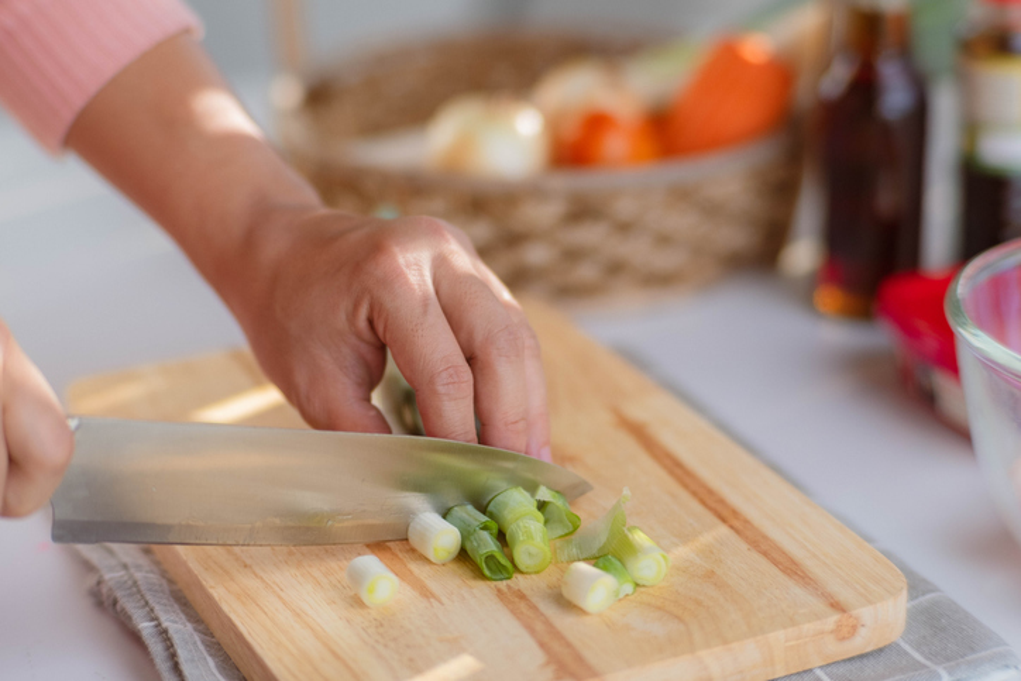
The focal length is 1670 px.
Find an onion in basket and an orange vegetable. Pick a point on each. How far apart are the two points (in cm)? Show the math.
Onion in basket: pixel (488, 137), depth ≈ 95.9 cm
Orange vegetable: pixel (729, 97), depth ≈ 98.0 cm
Offset across the image ≈ 14.3 cm
Depth offset = 98.0 - 95.9 = 2.1 cm
Straight-line distance = √(offset across the image² + depth offset²) = √(14.3² + 2.1²) = 14.5 cm
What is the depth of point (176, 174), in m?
0.768
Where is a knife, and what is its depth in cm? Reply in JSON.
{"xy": [272, 481], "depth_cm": 70.9}
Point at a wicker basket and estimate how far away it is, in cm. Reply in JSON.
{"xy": [559, 202], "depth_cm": 92.9}
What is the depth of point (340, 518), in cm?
71.9
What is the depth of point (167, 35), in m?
0.787
